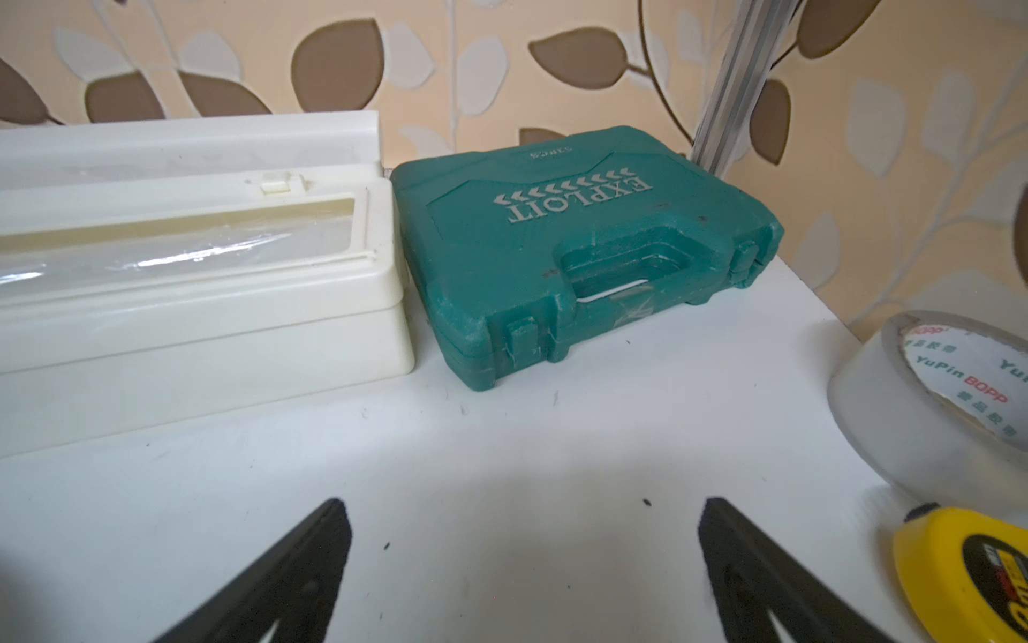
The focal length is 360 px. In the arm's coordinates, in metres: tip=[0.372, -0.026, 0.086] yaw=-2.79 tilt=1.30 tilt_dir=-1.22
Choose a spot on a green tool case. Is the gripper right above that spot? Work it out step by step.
Green tool case: pixel (576, 233)
Going straight down, the gripper lands at: (514, 599)
Offset right in the picture ≈ 0.036 m
Offset up in the picture ≈ 0.170 m
Picture right, in the arm's axes = (cos(yaw), sin(yaw)) = (cos(-2.79), sin(-2.79)) = (-0.939, -0.344)
Picture up, in the arm's axes = (-sin(yaw), cos(yaw)) = (0.344, -0.939)
Move = offset right × picture right + offset up × picture up = 0.036 × (-0.939, -0.344) + 0.170 × (0.344, -0.939) = (0.025, -0.172) m
Goal = tip + move = (0.372, -0.026) + (0.025, -0.172) = (0.397, -0.198) m
Length of the move = √(0.025² + (-0.172)²) = 0.174 m
Lined up (within 0.02 m)? 0.174 ≥ 0.02, so no
